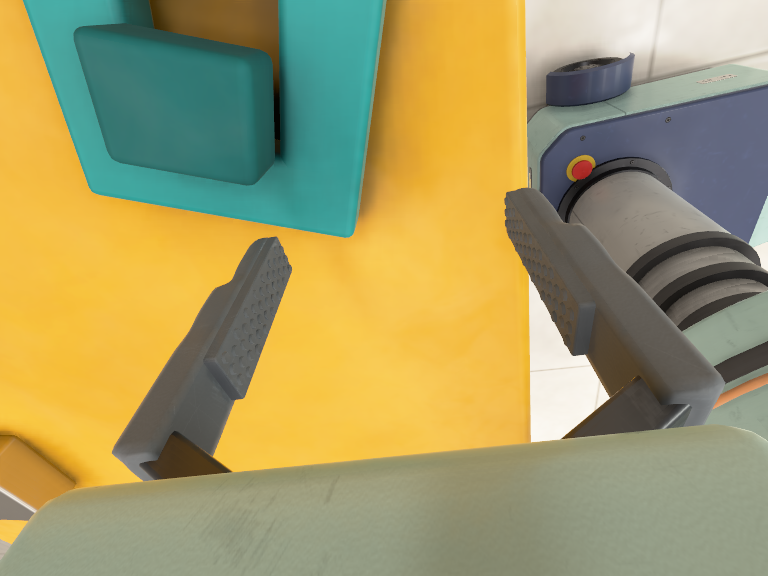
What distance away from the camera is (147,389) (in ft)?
0.953

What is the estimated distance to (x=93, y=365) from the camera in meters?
0.276

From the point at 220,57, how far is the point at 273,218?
0.225ft

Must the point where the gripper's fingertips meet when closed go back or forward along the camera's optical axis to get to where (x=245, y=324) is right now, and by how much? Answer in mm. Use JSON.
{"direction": "back", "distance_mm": 32}

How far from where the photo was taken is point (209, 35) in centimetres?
14.3

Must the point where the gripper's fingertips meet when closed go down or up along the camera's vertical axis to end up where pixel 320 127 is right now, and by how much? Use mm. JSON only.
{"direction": "up", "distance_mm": 41}

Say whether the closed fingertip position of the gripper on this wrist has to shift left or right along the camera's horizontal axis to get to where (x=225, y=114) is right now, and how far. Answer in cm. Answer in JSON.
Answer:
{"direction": "left", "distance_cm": 5.2}

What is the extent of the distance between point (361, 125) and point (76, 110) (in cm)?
11.0

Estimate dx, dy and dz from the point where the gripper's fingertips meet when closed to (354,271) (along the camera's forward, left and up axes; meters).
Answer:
(0.073, 0.019, -0.010)

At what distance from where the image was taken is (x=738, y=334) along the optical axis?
0.279 meters

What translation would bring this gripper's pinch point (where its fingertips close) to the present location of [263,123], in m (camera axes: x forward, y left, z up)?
(-0.008, 0.044, 0.036)

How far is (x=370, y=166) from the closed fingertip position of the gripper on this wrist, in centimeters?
5.2

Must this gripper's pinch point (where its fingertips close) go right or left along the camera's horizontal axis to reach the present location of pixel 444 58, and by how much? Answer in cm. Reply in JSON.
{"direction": "right", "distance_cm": 2.1}

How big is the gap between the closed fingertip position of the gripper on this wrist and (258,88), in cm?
6.3

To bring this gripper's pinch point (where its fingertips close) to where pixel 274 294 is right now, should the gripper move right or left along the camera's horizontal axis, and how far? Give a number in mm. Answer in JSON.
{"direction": "left", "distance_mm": 39}

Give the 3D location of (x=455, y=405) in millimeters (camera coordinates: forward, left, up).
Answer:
(276, -54, -88)

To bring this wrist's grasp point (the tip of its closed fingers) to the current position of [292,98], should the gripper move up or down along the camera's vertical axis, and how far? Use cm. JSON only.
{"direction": "up", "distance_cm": 4.9}

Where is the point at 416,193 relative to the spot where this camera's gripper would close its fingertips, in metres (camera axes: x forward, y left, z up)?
(0.043, -0.013, 0.025)

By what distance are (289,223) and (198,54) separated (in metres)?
0.072

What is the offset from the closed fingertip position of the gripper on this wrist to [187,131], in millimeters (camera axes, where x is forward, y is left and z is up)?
(-15, 66, 31)
